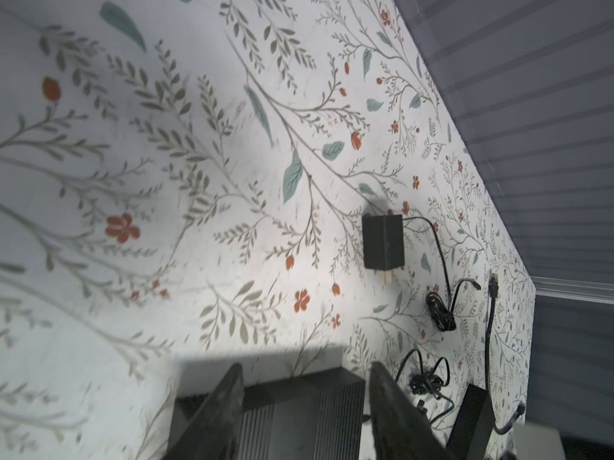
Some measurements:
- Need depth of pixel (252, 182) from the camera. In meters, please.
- 0.179 meters.
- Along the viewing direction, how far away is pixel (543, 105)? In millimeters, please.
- 376 millimeters.
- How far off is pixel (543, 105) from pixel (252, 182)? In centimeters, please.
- 45.0 centimeters.
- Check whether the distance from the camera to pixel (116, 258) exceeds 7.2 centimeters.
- Yep.
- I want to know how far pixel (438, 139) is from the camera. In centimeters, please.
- 36.6 centimeters.
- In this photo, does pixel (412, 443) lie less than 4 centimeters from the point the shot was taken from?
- Nope.
